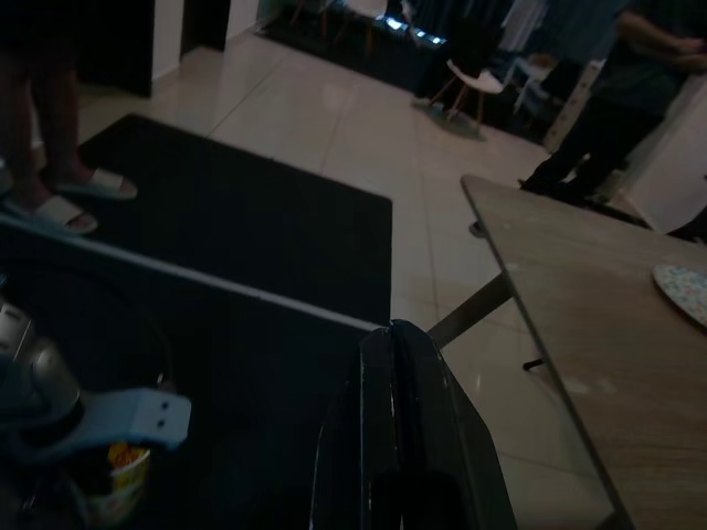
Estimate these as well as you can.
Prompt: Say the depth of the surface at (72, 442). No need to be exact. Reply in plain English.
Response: It's about 0.36 m away.

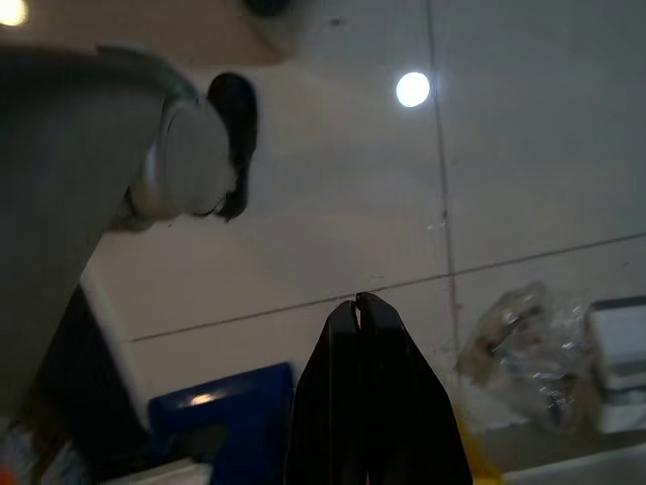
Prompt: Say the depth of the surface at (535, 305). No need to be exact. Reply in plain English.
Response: It's about 0.69 m away.

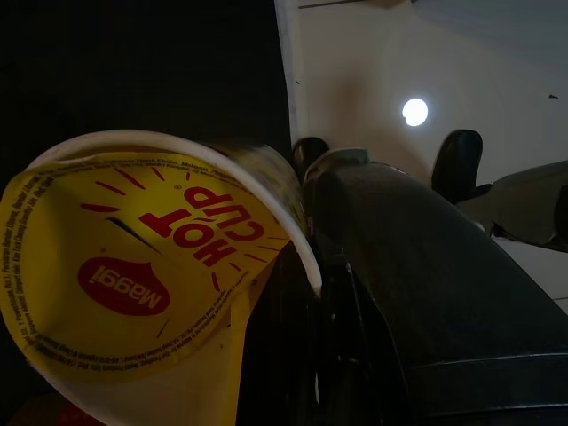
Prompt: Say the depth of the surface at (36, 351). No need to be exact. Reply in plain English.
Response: It's about 0.09 m away.

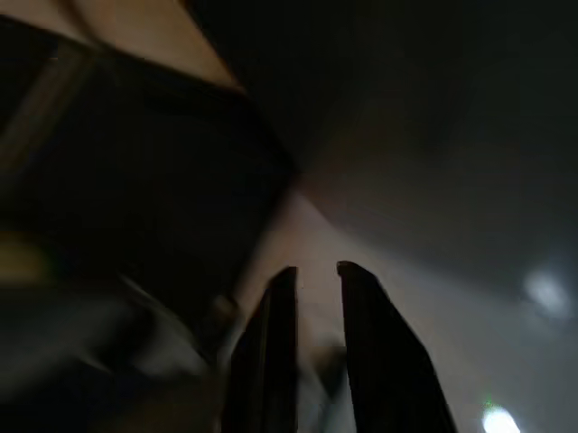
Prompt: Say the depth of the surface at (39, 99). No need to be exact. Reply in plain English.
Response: It's about 0.97 m away.

